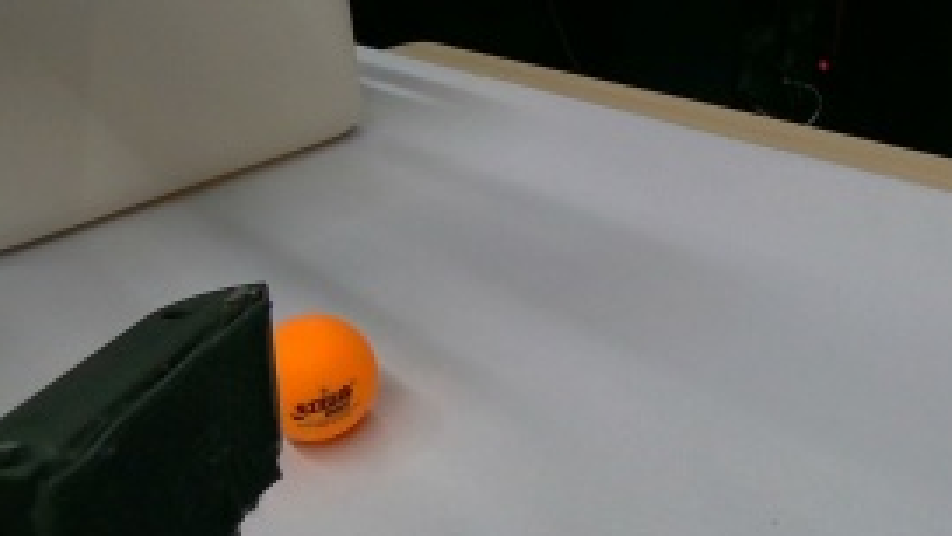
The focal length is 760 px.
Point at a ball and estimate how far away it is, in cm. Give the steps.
Pixel: (323, 376)
Edge pixels: (324, 316), (332, 438)
Span in pixels = √((332 − 324)² + (438 − 316)²) = 122 px
True span ≈ 3.8 cm
Depth = focal length × true span ÷ span in pixels = 760 × 3.8 ÷ 122 = 23.7 cm
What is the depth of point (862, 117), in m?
1.705
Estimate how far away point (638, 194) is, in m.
0.400
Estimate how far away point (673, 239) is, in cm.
35.6
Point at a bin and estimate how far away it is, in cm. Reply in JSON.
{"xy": [92, 50], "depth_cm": 35.7}
